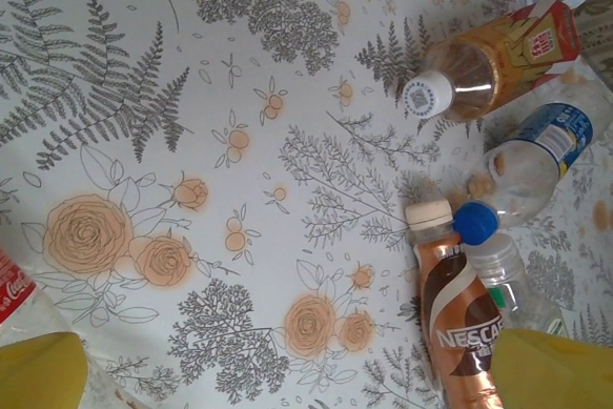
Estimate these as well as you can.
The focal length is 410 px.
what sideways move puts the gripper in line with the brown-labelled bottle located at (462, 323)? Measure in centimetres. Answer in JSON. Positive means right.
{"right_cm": 12.3}
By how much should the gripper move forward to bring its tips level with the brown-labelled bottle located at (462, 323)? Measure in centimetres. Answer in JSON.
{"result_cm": 14.6}
